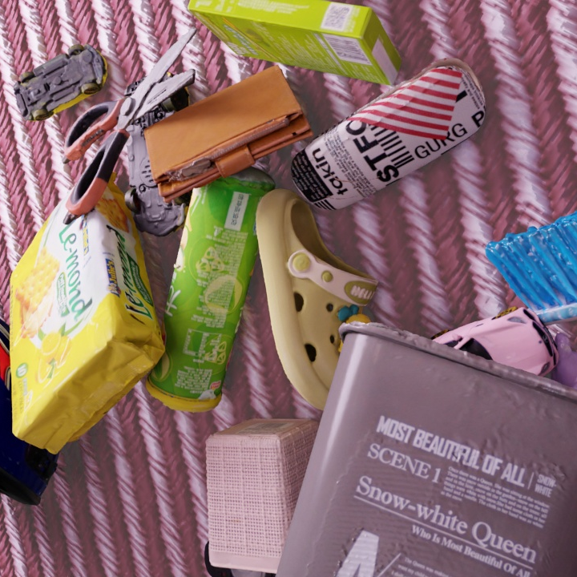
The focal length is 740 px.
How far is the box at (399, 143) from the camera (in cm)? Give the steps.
Edge pixels: (299, 192), (479, 82)
Physical size parallel to the image plane ≈ 16.9 cm
Size in the image = sqrt((479 - 299)^2 + (192 - 82)^2) = 211 px
Distance from the camera = focal length * physical size / size in the image = 740 * 16.9 / 211 = 59.3 cm
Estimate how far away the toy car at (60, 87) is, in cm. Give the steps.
Edge pixels: (18, 107), (105, 59)
Physical size parallel to the image plane ≈ 10.0 cm
Size in the image = sqrt((105 - 18)^2 + (107 - 59)^2) = 99 px
Distance from the camera = focal length * physical size / size in the image = 740 * 10.0 / 99 = 74.7 cm
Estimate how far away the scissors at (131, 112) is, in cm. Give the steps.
Edge pixels: (194, 28), (65, 221)
Physical size parallel to the image plane ≈ 20.3 cm
Size in the image = sqrt((194 - 65)^2 + (221 - 28)^2) = 232 px
Distance from the camera = focal length * physical size / size in the image = 740 * 20.3 / 232 = 64.8 cm
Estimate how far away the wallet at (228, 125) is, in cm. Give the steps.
Edge pixels: (150, 168), (297, 99)
Physical size parallel to the image plane ≈ 13.3 cm
Size in the image = sqrt((297 - 150)^2 + (168 - 99)^2) = 162 px
Distance from the camera = focal length * physical size / size in the image = 740 * 13.3 / 162 = 60.8 cm
